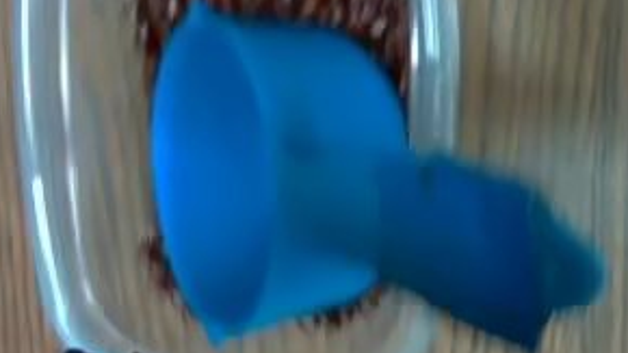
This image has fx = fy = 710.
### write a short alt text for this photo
a blurry blue scoop tilted over a clear container with reddish-brown bits in it, on a wood-look surface.

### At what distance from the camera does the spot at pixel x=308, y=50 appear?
19.1 cm from the camera.

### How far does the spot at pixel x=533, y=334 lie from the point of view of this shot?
Around 9.5 cm.

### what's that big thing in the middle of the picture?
it's a blue scoop with a handle pointing to the lower right.

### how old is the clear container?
can't tell from a photo

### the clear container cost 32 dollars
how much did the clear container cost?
it cost 32 dollars.

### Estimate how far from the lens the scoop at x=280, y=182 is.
Roughly 16.5 cm.

